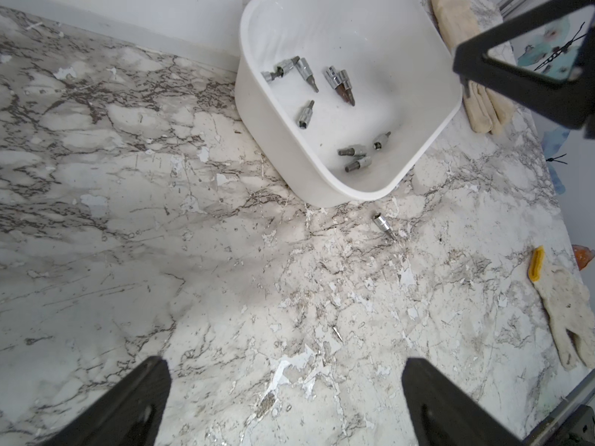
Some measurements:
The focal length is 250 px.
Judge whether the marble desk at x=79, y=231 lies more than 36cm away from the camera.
no
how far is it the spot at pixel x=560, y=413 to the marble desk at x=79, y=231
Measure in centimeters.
60.6cm
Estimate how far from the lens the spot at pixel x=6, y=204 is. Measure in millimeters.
138mm
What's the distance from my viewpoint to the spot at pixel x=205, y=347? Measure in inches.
6.8in
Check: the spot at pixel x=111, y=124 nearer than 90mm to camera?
no
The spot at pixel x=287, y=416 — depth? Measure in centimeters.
19.1cm
